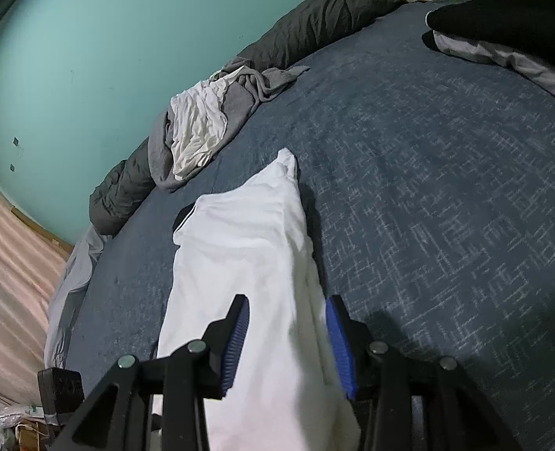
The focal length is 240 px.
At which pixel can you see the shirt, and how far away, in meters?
(248,269), 0.218 meters

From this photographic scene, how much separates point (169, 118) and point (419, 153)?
745mm

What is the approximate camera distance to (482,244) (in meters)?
0.11

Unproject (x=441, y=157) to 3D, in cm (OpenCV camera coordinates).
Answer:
(13.8, -6.1, 16.7)

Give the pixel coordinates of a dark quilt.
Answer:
[310, 31]

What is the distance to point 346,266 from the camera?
174 mm

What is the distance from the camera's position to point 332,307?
101 mm

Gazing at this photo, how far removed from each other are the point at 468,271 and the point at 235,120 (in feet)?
2.20

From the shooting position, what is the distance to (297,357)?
0.12m

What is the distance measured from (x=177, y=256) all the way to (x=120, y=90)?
1.20 metres

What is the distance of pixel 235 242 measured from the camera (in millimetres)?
254

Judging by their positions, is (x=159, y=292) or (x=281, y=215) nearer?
(x=281, y=215)

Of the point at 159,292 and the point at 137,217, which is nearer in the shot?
the point at 159,292

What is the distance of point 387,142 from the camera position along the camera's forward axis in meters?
0.23

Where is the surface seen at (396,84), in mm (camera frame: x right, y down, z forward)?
(169, -210, 279)

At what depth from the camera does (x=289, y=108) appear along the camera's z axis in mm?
482

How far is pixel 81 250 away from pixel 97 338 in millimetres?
1008

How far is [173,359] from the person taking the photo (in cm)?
6.5

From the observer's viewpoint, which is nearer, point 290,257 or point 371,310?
point 371,310
